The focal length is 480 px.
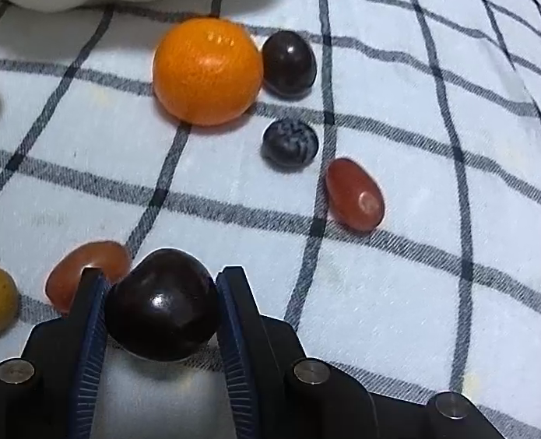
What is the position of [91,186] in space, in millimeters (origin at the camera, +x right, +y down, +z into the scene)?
(-66, -12, 169)

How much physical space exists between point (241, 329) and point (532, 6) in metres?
0.318

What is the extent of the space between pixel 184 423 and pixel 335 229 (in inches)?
3.37

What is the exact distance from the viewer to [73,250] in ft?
0.469

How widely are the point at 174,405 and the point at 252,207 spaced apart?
0.250ft

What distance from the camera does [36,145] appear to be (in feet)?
0.570

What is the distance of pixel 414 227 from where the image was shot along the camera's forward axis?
0.181 metres

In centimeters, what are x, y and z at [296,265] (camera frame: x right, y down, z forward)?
(0.9, 1.6, 16.7)

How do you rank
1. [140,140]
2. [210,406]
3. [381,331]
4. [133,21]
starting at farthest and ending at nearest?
[133,21] > [140,140] > [381,331] > [210,406]

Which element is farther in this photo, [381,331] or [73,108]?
[73,108]

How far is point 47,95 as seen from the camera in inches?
7.39

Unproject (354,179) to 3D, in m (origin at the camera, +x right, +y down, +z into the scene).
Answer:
(0.031, -0.014, 0.173)

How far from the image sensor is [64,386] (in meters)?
0.071

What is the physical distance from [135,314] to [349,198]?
0.307 ft

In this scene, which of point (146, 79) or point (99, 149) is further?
point (146, 79)

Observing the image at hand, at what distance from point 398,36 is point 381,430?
8.53 inches

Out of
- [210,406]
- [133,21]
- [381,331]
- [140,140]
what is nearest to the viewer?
[210,406]

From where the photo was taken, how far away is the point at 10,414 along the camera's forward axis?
6.2 centimetres

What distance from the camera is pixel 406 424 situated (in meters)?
0.074

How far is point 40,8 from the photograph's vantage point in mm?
183

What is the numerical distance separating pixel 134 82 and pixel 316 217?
0.099 metres

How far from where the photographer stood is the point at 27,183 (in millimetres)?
165
